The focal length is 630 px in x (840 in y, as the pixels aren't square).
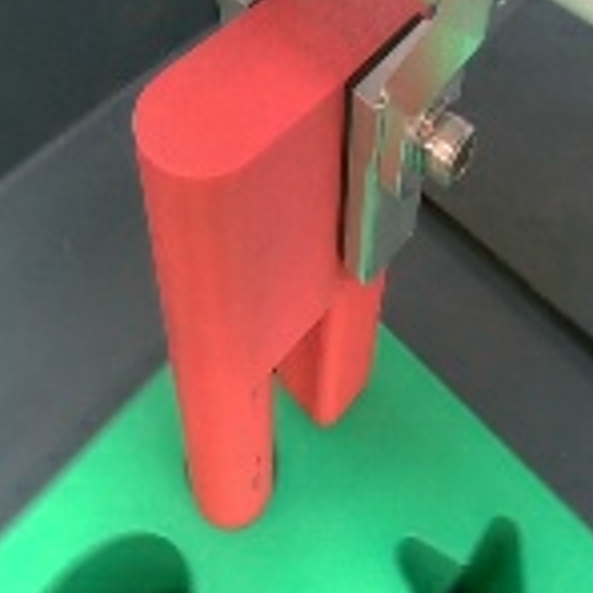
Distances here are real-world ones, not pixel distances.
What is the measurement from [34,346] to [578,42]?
254 mm

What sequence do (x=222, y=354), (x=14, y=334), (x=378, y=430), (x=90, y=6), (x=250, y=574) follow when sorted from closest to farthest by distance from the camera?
(x=222, y=354)
(x=250, y=574)
(x=378, y=430)
(x=14, y=334)
(x=90, y=6)

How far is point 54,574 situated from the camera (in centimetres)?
16.8

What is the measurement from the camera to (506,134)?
0.291m

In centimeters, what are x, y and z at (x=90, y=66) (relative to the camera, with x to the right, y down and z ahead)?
(-10.3, -8.6, 31.3)

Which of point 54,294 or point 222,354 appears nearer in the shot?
point 222,354

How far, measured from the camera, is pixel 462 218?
30.1cm

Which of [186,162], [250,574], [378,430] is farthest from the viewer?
[378,430]

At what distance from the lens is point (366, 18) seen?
0.395ft

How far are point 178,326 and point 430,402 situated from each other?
108mm

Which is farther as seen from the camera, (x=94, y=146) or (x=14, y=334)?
(x=94, y=146)

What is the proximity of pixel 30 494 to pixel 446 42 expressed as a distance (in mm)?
193

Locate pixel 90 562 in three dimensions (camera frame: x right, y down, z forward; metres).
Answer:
(-0.059, 0.057, 0.176)

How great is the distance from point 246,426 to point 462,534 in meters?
0.079

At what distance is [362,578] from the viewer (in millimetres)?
177

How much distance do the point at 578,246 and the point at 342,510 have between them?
0.523ft

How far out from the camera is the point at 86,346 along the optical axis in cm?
26.1

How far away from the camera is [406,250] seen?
0.993 feet

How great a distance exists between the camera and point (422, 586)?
20.0 centimetres

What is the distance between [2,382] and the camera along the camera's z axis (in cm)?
24.9

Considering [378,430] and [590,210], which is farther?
[590,210]

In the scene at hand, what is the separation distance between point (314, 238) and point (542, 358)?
0.622ft

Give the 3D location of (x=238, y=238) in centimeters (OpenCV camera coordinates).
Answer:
(-1.0, -0.8, 10.9)
